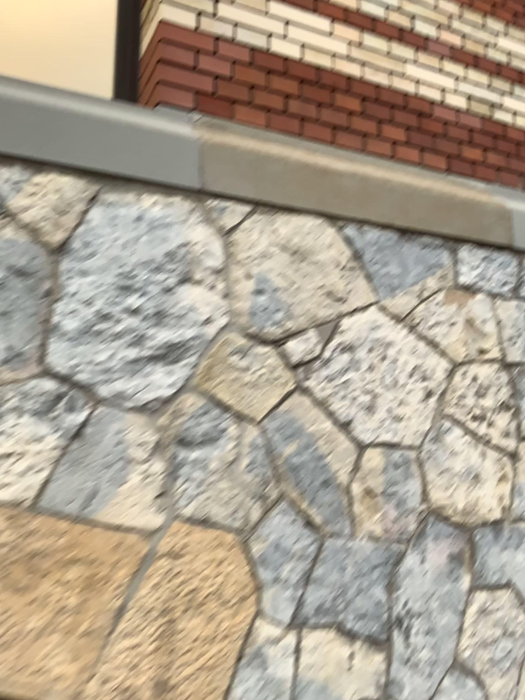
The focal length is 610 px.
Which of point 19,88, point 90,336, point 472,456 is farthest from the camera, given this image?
point 472,456

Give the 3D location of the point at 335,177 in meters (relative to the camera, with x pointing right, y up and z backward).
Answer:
(0.24, 0.57, -2.00)

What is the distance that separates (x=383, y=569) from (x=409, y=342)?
0.73 m

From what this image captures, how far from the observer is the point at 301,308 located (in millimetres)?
1860

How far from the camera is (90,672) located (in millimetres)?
1430

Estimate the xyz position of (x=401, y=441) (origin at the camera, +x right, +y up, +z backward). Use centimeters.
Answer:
(44, -29, -196)

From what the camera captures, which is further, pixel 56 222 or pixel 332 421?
pixel 332 421

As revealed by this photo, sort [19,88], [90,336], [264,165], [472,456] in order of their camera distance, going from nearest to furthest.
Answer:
[90,336] → [19,88] → [264,165] → [472,456]

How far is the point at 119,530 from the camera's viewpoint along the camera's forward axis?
1511 millimetres

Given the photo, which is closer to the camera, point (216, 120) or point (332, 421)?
point (332, 421)

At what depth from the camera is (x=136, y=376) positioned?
1.60m

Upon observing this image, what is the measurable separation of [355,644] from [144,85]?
180 cm

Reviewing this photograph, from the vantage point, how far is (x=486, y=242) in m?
2.25

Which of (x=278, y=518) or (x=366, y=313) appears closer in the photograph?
(x=278, y=518)

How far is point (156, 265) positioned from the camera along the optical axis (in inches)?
65.8

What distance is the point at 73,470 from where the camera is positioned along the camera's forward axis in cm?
149

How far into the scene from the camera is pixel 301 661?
1680 mm

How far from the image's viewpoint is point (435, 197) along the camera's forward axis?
219cm

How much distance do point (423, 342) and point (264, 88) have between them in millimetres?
1016

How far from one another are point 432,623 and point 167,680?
853 millimetres

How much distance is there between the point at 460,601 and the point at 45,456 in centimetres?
138

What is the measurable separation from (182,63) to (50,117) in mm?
535

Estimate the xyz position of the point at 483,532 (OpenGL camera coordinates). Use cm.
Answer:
(74, -61, -204)
